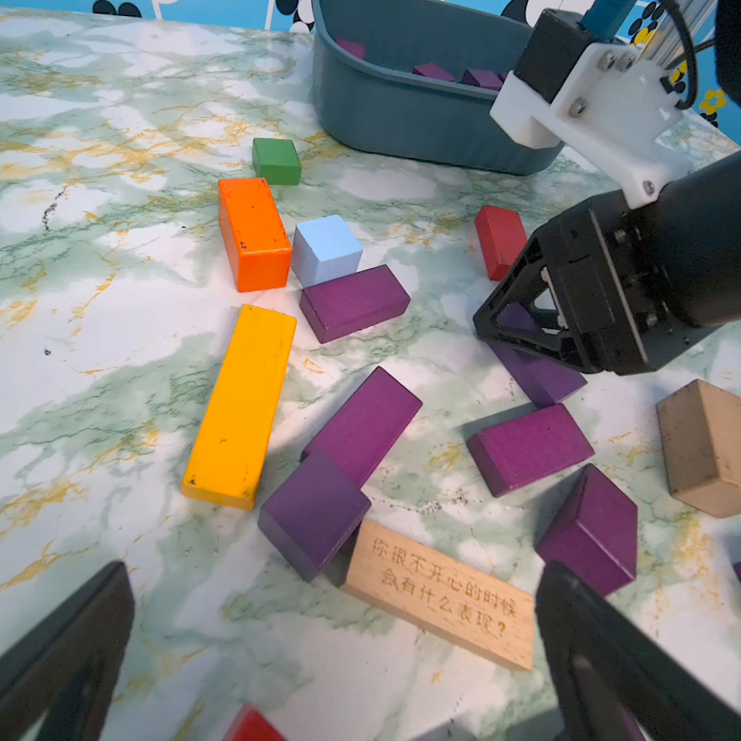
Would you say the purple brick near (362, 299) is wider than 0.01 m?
yes
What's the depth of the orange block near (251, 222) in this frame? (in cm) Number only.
23.2
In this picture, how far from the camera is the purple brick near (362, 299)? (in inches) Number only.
9.4
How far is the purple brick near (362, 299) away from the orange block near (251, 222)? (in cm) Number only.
7.5
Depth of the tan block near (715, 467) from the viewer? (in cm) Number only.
20.8
